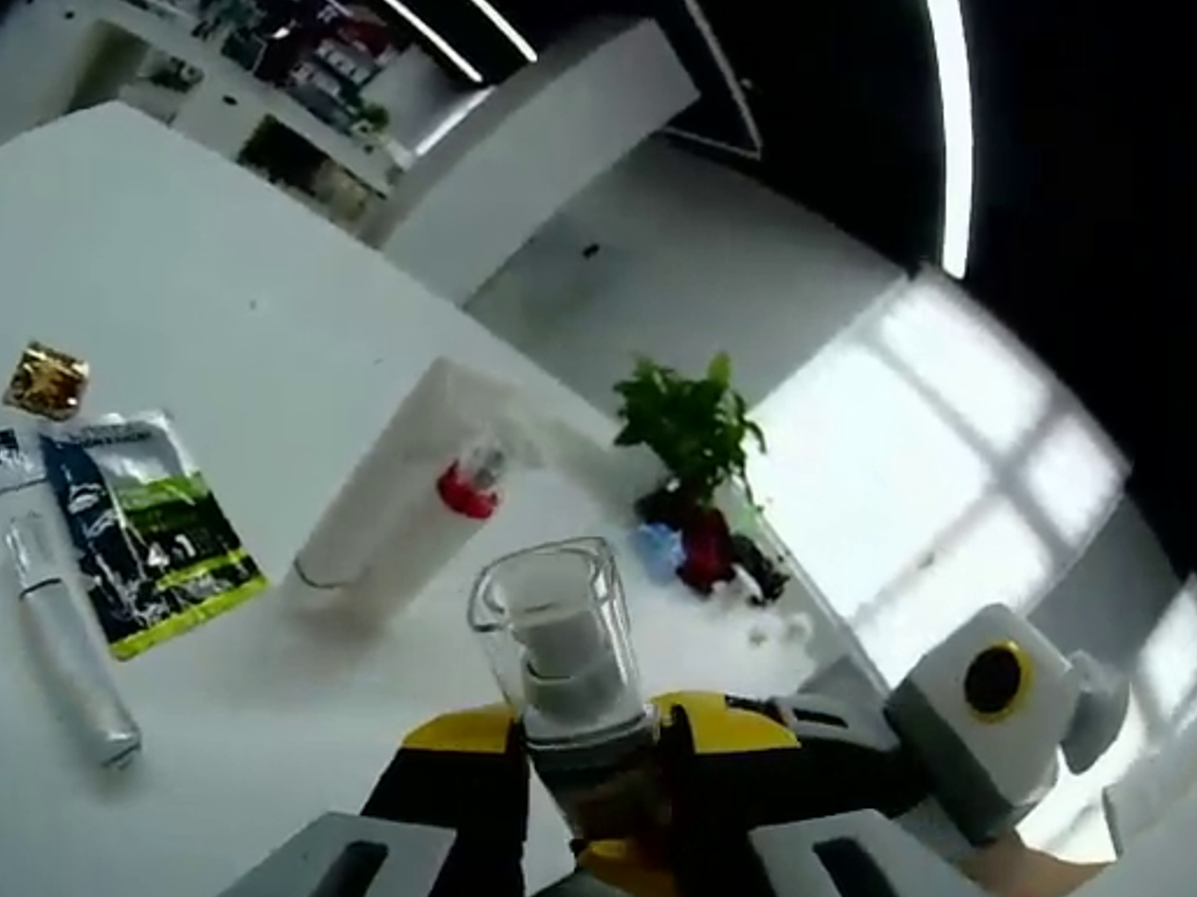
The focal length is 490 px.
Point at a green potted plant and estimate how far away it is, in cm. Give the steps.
Location: (700, 428)
Edge pixels: (670, 368), (709, 507)
Size in the image = sqrt((709 - 670)**2 + (507 - 368)**2) = 144 px
Physical size ~ 32.1 cm
Distance from the camera = focal length * physical size / size in the image = 490 * 32.1 / 144 = 109.2 cm
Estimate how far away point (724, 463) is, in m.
1.036
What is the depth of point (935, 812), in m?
0.109
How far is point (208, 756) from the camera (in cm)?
15.5
